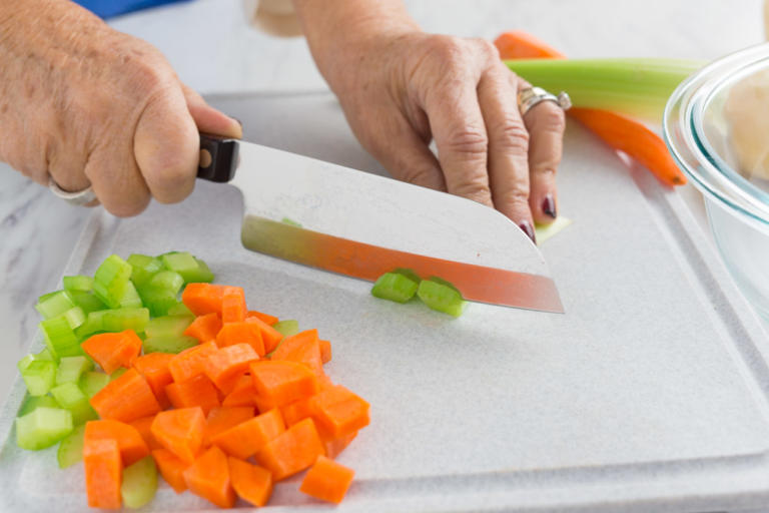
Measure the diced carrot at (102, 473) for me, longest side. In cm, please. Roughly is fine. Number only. 3
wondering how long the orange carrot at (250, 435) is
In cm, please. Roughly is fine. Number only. 3
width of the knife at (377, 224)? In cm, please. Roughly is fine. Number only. 5
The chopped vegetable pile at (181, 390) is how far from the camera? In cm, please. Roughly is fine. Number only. 49
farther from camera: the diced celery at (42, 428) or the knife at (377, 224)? knife
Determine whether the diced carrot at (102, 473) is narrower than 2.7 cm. Yes.
